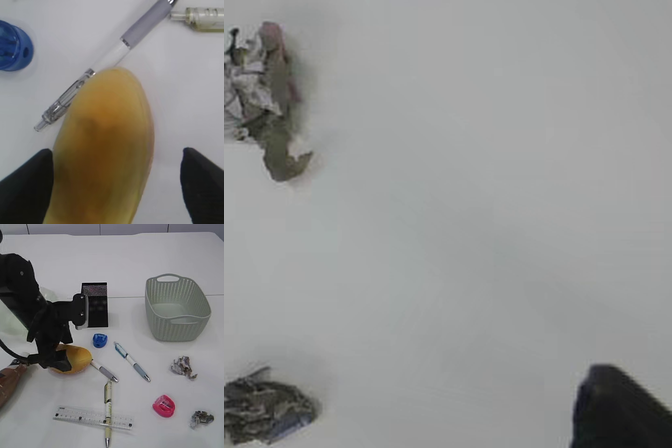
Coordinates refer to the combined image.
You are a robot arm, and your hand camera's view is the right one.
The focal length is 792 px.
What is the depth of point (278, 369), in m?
0.320
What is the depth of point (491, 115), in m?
0.319
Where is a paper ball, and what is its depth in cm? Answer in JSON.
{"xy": [260, 405], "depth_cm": 30.3}
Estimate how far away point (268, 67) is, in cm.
31.3
